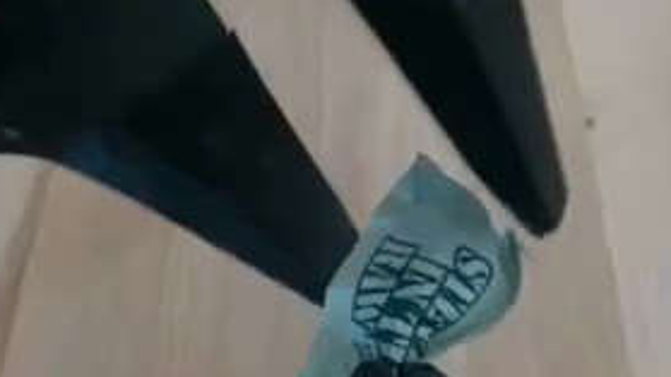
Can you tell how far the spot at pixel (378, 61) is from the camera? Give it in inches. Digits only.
11.7

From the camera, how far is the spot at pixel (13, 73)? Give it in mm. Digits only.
110

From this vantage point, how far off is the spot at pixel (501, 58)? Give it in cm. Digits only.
9.8

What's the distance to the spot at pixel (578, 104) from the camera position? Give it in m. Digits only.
0.282

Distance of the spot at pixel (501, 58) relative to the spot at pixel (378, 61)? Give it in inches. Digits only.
8.0

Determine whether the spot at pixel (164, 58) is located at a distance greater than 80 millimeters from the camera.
yes

